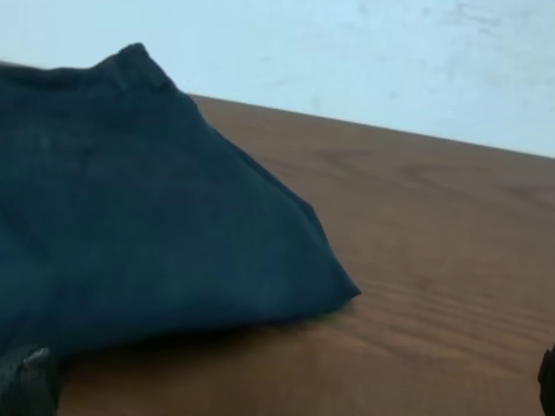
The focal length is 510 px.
how much deeper in the frame is point (x=399, y=199) than point (x=40, y=163)
21.7 centimetres
how much deeper in the frame is point (x=361, y=369) than point (x=8, y=331)
11.3 centimetres
how much deeper in the frame is point (x=224, y=308) than point (x=123, y=286)
3.7 centimetres
What's the as-the-crow-flies distance from point (x=98, y=342) to point (x=399, y=199)?
32.2 centimetres
Where along the depth axis is point (x=98, y=342), counting from the camera?
22.2 centimetres
I need the actual distance from point (x=8, y=331) to point (x=361, y=369), not the on-screen one.
19.3 centimetres
